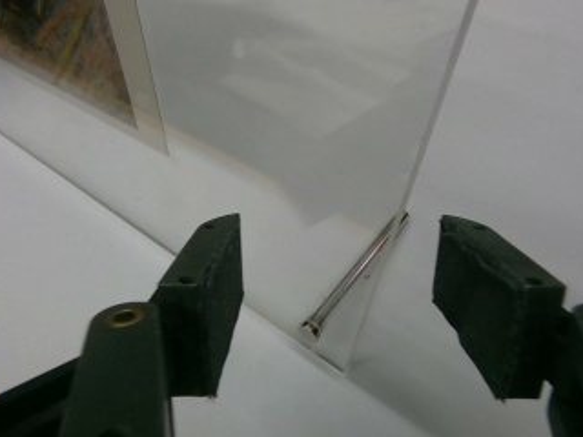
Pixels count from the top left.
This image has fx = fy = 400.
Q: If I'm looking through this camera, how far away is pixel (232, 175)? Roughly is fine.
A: Around 7 inches.
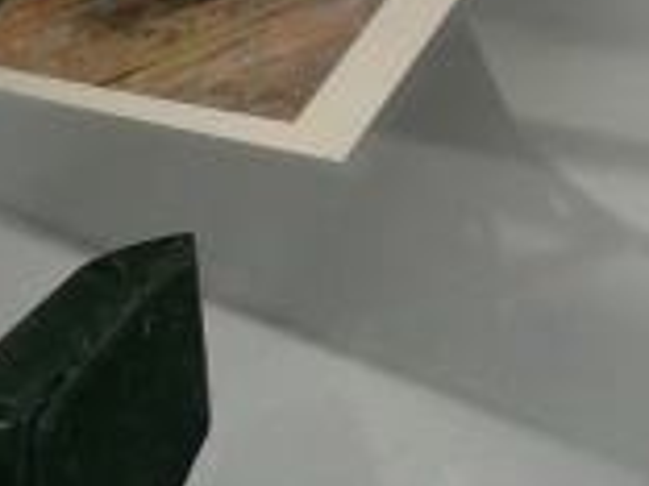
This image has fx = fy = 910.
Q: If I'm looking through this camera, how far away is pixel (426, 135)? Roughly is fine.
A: Around 8 inches.
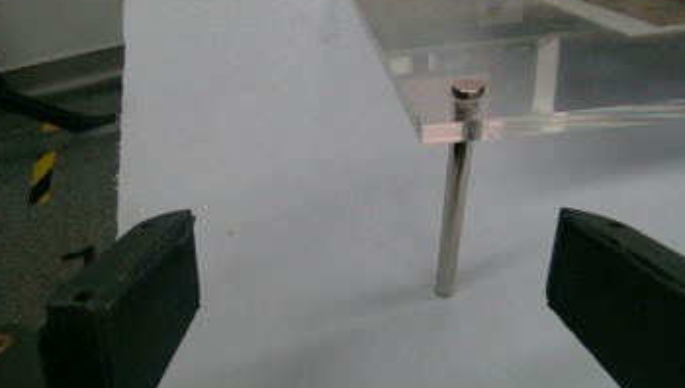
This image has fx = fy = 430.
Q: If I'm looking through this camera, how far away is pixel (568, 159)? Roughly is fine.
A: Around 7 inches.
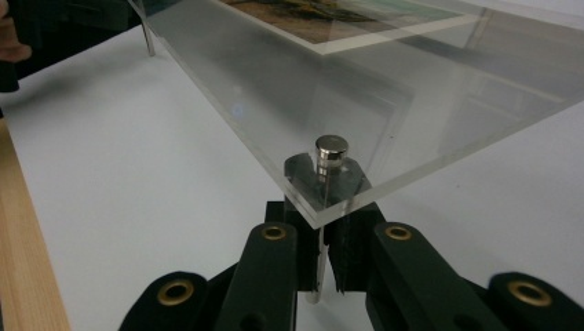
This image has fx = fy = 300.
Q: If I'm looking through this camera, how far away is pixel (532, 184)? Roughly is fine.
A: Around 5 inches.
